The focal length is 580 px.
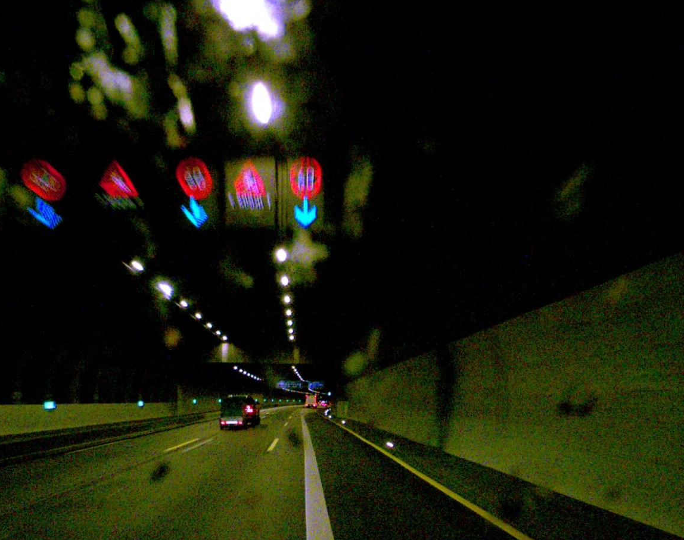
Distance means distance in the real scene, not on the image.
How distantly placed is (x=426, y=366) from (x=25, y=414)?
60.0ft

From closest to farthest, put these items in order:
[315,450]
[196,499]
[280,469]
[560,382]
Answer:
[196,499]
[560,382]
[280,469]
[315,450]

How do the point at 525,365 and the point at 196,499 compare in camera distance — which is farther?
the point at 525,365

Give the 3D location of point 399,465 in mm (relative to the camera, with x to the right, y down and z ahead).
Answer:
(1369, 4589, 13357)

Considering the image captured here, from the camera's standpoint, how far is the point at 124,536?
599 cm

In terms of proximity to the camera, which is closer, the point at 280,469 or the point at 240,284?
the point at 280,469

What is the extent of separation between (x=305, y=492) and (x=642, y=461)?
5011 millimetres

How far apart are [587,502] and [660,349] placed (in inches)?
96.3

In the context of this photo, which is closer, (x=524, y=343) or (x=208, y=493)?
(x=208, y=493)

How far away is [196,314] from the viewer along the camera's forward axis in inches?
1559

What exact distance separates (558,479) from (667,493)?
2.66 meters

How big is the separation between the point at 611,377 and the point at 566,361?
1.30 meters

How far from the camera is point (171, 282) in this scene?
30138mm

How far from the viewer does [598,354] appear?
838 cm

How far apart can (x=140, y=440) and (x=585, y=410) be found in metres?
18.6

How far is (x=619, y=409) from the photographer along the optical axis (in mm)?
7752

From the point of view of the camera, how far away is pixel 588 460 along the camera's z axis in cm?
824

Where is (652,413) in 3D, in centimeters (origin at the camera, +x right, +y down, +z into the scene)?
(372, 172, 706)

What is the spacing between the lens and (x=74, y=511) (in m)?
7.46

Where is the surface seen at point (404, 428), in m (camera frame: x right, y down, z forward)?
(2.48, 6.24, 22.66)

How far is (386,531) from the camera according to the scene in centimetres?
640

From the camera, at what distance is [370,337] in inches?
1052

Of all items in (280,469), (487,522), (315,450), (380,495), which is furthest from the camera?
(315,450)
